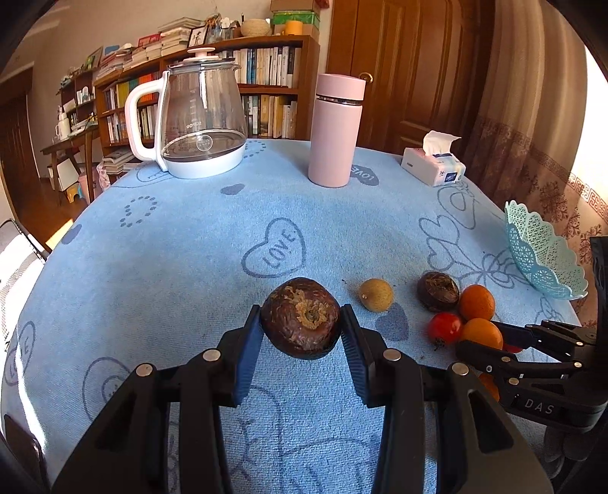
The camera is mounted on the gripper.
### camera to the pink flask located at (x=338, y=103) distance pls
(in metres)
0.249 m.

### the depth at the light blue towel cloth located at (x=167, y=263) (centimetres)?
19.2 cm.

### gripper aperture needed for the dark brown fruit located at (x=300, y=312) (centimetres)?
4.1 cm.

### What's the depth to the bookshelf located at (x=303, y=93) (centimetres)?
87.2 cm.

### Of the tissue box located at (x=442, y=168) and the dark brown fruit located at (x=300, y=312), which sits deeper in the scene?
The tissue box.

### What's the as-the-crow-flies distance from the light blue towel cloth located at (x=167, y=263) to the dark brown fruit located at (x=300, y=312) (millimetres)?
152 mm.

